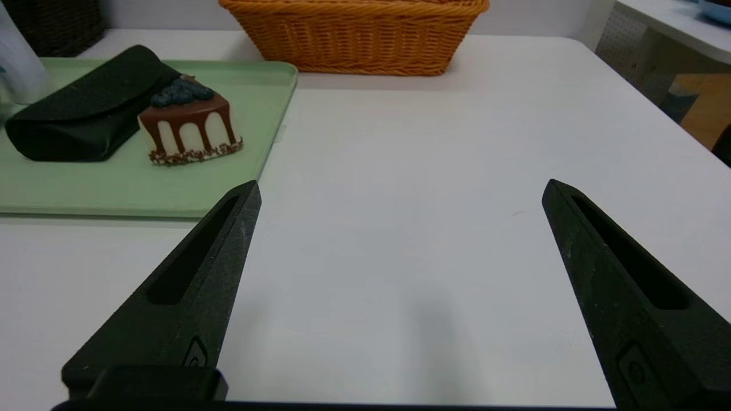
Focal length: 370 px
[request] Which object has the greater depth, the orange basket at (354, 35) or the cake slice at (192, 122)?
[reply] the orange basket
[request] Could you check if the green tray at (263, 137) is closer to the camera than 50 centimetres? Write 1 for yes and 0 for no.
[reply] 1
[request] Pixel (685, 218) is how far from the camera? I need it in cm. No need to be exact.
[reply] 27 centimetres
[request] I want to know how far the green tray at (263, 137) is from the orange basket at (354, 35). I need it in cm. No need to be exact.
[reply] 16 centimetres
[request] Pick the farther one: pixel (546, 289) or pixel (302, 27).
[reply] pixel (302, 27)
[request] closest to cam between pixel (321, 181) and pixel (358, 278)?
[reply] pixel (358, 278)
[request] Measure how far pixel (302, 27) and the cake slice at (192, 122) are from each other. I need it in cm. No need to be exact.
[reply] 18 centimetres
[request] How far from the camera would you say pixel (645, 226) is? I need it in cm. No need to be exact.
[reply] 26 centimetres
